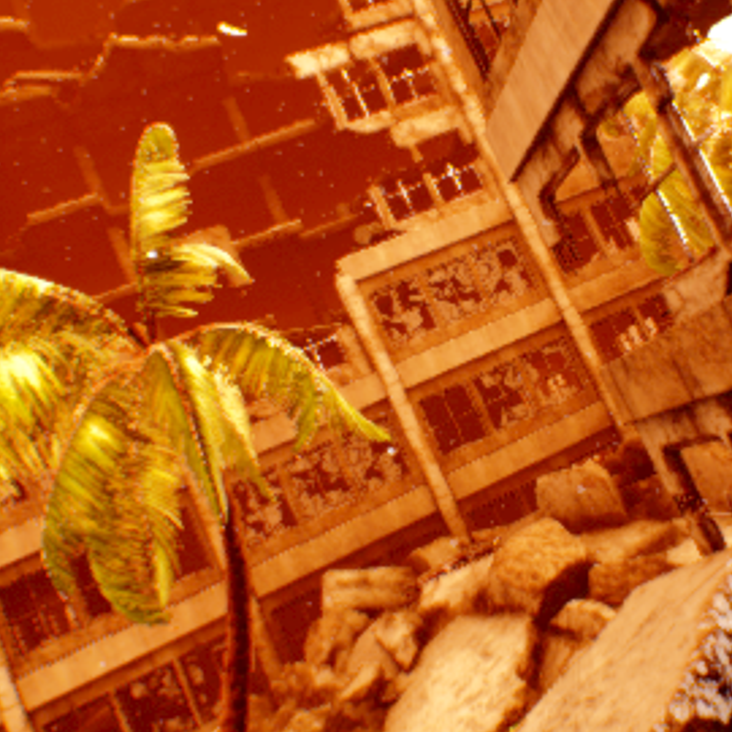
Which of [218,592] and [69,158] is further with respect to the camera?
[69,158]

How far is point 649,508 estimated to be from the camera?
17040 millimetres

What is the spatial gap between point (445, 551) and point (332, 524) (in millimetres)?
3000

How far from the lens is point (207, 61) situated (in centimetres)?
2765

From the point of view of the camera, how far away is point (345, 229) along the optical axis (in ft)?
90.8

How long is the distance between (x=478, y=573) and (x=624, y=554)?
9.53 ft

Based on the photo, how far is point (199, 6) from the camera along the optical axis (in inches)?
1178

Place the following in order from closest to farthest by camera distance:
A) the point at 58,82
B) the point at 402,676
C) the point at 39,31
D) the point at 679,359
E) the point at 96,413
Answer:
the point at 679,359 → the point at 96,413 → the point at 402,676 → the point at 58,82 → the point at 39,31

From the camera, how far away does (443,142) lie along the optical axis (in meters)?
33.4

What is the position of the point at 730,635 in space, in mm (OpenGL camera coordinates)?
(2726, -1995, -6197)

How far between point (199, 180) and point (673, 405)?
75.3 ft

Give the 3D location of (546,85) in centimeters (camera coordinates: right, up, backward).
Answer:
(169, 260, -771)

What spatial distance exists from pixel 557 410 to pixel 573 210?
18.2ft

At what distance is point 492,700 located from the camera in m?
12.9

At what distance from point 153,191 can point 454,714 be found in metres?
8.63

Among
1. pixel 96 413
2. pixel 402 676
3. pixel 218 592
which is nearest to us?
pixel 96 413

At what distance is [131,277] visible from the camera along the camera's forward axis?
95.4ft

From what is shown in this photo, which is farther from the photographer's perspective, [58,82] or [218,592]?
[58,82]

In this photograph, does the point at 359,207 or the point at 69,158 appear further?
the point at 69,158

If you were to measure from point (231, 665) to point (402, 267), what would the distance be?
14.3 metres

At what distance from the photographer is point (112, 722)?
3484 cm

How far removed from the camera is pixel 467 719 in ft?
42.2

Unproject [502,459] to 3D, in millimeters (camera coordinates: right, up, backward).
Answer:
(3523, -2278, -21433)
